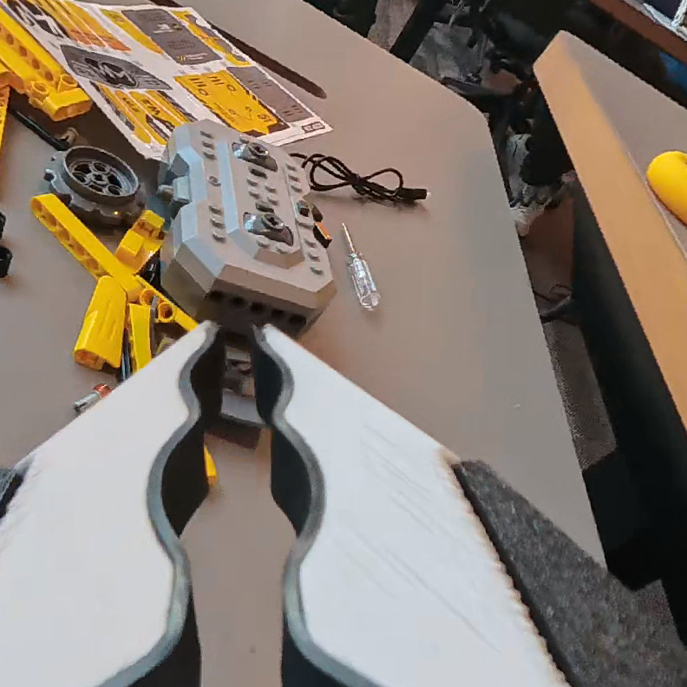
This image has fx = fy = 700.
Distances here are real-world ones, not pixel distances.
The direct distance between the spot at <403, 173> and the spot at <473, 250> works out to 7.2 centimetres.
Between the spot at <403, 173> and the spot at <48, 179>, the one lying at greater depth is the spot at <403, 173>.
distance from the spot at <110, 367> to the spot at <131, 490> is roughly 14.4 centimetres
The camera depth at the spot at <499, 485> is 9.6 centimetres.
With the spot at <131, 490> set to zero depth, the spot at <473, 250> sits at 35.8 centimetres.
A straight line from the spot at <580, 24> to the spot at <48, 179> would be 169.8 centimetres long.
